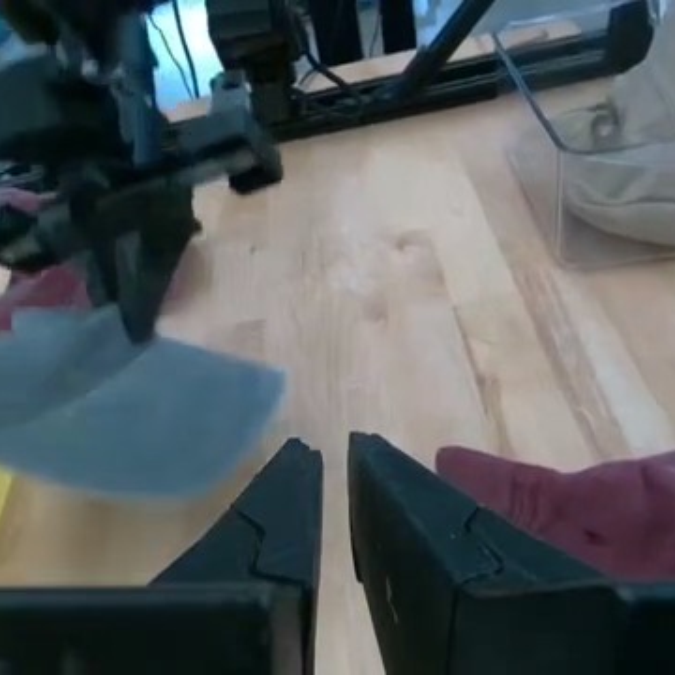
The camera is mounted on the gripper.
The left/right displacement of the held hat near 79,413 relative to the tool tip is 3.9 inches left.
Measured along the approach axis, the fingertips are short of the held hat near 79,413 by 6.0 inches.
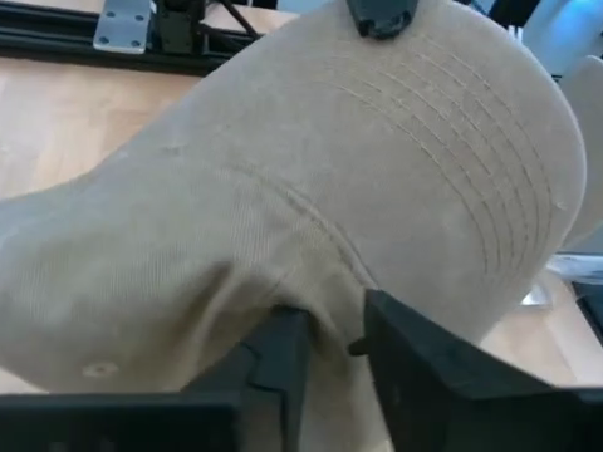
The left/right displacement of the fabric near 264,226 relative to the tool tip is 0.7 inches left.
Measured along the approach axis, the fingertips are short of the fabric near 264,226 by 0.3 inches.
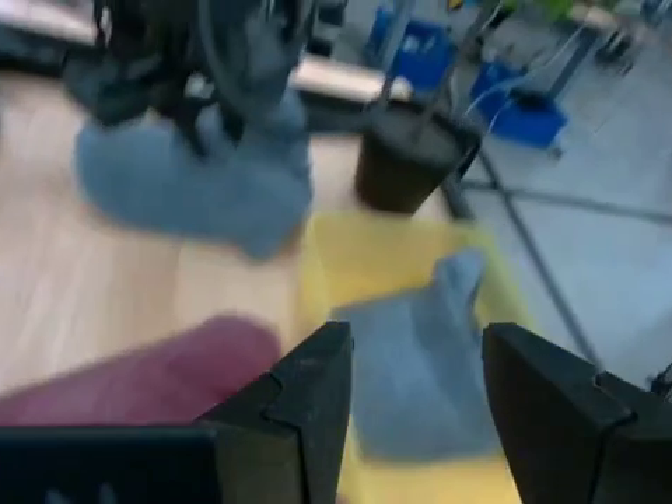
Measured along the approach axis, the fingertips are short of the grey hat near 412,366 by 7.6 inches.
